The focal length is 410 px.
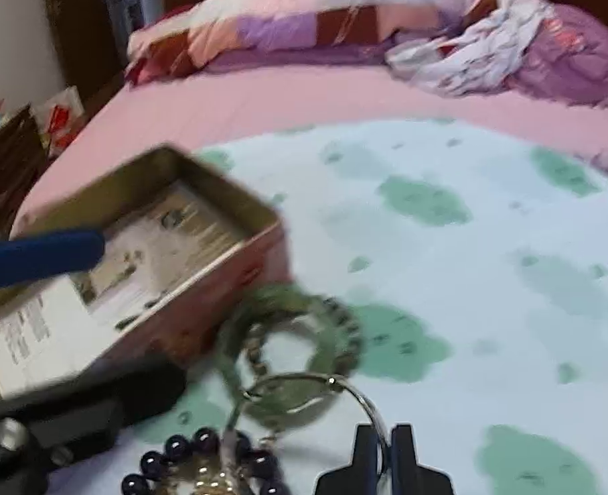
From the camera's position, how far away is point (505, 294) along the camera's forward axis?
207 mm

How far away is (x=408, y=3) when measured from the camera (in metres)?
0.854

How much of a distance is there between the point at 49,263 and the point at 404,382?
164 mm

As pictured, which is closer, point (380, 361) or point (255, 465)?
point (255, 465)

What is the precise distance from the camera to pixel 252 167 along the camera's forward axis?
333 mm

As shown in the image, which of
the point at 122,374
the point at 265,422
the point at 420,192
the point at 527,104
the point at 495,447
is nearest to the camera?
the point at 122,374

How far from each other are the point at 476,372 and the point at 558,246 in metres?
0.115

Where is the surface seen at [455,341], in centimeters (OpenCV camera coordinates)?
(7.5, 4.5, 19.0)

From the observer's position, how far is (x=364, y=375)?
0.184 metres

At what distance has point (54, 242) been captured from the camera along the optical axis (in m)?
0.139

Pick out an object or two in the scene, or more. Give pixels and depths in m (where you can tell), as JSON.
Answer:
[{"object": "open gold tin", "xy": [171, 165], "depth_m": 0.304}, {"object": "thin silver bangle", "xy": [325, 390]}, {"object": "dark purple bead string", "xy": [187, 449]}, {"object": "green bead bracelet", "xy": [291, 322]}]

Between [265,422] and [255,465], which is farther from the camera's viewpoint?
[265,422]

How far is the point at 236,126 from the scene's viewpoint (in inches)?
30.15

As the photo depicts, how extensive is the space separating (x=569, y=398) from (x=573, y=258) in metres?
0.102

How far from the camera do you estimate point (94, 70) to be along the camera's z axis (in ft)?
10.027

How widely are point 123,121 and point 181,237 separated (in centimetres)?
82.4

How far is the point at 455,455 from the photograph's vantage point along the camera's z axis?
0.147 meters

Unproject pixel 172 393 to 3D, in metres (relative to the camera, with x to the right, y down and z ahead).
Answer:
(-0.036, 0.036, 0.099)
